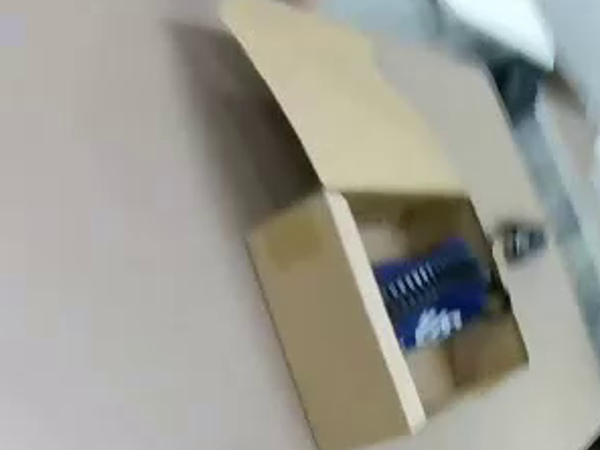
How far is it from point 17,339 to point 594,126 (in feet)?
7.284

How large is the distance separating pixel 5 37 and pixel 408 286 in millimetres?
348

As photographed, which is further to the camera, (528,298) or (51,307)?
(528,298)

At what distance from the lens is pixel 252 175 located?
612mm

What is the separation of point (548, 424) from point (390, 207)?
36.1cm

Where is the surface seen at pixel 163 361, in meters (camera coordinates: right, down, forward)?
(-0.090, 0.087, 0.466)

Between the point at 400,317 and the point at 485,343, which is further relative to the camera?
the point at 485,343

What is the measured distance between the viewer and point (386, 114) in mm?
680

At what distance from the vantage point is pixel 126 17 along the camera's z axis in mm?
573

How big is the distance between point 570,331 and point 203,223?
679mm

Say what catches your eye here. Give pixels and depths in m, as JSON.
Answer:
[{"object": "box", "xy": [343, 335], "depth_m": 0.524}]

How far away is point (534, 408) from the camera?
0.829 metres

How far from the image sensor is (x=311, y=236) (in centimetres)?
53.5

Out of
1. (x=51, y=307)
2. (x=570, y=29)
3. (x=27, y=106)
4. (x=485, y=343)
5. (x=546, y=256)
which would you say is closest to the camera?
(x=51, y=307)

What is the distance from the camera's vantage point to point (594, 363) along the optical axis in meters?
1.049

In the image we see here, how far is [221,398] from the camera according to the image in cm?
48.9

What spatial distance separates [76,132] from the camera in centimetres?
48.9

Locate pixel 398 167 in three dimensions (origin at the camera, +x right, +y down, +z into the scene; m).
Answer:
(0.084, -0.050, 0.625)
